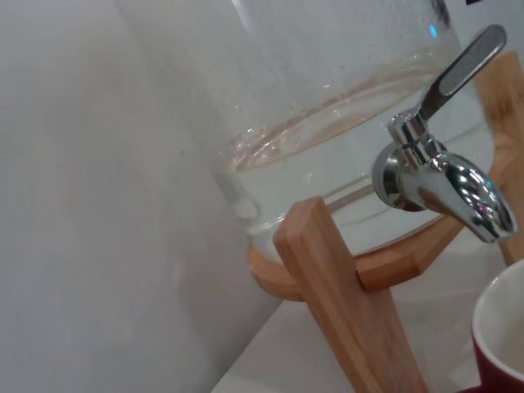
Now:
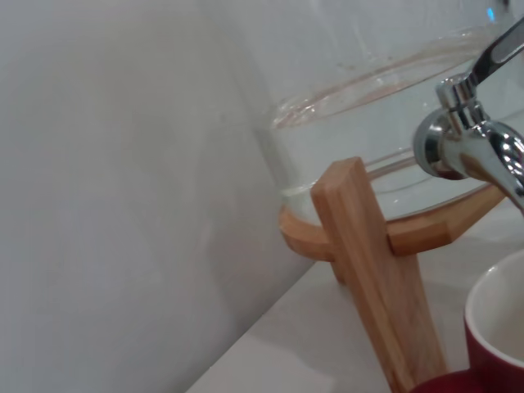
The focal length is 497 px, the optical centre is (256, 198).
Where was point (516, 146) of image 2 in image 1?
[472, 177]
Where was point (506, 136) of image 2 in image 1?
[461, 168]
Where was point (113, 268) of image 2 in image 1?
[80, 325]
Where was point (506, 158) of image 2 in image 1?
[463, 191]
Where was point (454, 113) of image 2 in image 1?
[408, 149]
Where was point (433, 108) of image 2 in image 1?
[388, 141]
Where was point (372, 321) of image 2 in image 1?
[350, 364]
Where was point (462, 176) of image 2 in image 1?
[421, 208]
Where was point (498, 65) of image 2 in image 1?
[447, 97]
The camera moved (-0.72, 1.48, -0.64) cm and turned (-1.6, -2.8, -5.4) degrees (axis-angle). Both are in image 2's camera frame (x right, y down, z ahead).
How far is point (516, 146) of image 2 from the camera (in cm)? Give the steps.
Match in image 1: (472, 177)
Lens distortion: small
Without the rotation = (472, 177) rotated by (1.6, 2.8, 5.4) degrees = (503, 185)
Disparity in y = 185 - 146 = 39 px
Pixels from centre = 185 - 198 = -13 px
Depth = (focal length * move down - pixels from centre * move ahead) / disparity = (497 * 1.48 - (-13) * (-0.64)) / 39 = (735.56 - 8.32) / 39 = 727.24 / 39 = 18.6 cm
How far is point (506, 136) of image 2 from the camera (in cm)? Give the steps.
Match in image 1: (461, 168)
Lens distortion: small
Without the rotation = (461, 168) rotated by (1.6, 2.8, 5.4) degrees = (493, 174)
Disparity in y = 174 - 136 = 38 px
Pixels from centre = 174 - 198 = -24 px
Depth = (focal length * move down - pixels from centre * move ahead) / disparity = (497 * 1.48 - (-24) * (-0.64)) / 38 = (735.56 - 15.36) / 38 = 720.2 / 38 = 19.0 cm
